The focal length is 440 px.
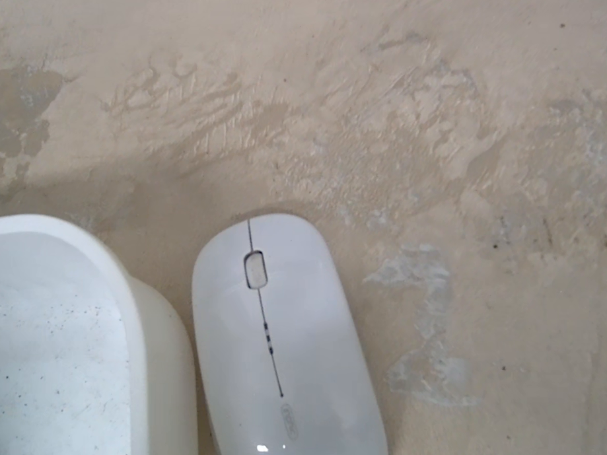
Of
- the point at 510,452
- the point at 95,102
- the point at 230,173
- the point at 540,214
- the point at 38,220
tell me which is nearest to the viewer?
the point at 38,220

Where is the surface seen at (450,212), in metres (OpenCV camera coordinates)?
(0.058, -0.005, 0.185)

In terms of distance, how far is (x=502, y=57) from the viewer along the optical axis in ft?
0.653

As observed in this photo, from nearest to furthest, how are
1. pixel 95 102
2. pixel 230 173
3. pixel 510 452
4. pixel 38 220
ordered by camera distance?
pixel 38 220 → pixel 510 452 → pixel 230 173 → pixel 95 102

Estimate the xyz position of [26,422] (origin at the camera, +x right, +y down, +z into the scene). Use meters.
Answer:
(-0.129, 0.085, 0.190)

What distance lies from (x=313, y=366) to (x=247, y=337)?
0.025 meters

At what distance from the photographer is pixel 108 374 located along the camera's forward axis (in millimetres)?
189

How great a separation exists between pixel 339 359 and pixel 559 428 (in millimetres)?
81

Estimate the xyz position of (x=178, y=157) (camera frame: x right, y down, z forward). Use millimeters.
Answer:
(-61, -31, 215)

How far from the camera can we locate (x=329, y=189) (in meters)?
0.197

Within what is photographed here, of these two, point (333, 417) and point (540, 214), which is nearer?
point (333, 417)

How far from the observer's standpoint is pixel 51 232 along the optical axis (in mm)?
136

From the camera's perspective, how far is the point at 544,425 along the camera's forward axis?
0.160 metres

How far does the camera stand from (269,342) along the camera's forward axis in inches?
6.00

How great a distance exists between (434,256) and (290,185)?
67 millimetres

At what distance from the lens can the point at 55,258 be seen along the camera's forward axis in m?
0.160

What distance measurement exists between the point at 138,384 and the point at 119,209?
115 millimetres

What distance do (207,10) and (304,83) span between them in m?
0.068

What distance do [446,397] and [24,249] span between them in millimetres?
164

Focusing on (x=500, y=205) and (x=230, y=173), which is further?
(x=230, y=173)

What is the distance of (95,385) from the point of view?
7.44 inches

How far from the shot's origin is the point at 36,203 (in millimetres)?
223

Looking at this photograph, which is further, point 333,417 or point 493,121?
point 493,121
